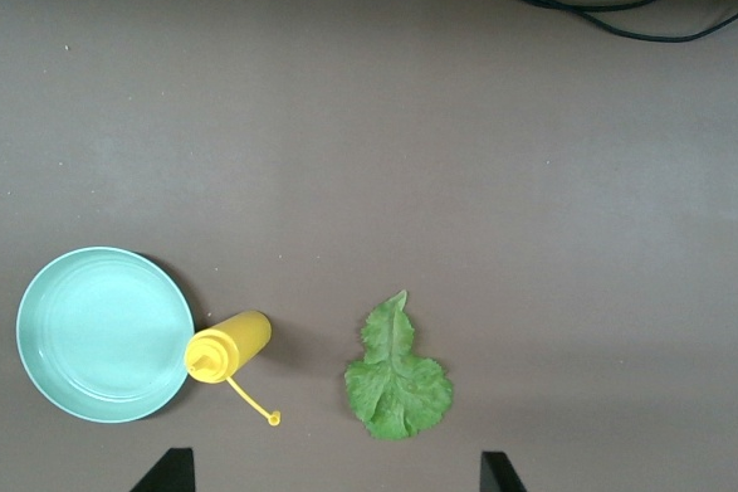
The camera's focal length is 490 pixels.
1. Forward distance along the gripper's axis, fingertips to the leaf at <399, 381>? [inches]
Approximately 15.0 in.
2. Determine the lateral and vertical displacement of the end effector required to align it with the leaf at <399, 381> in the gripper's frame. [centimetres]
Right: 4.3 cm, then down: 9.4 cm.
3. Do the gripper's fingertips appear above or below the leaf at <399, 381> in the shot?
Below.
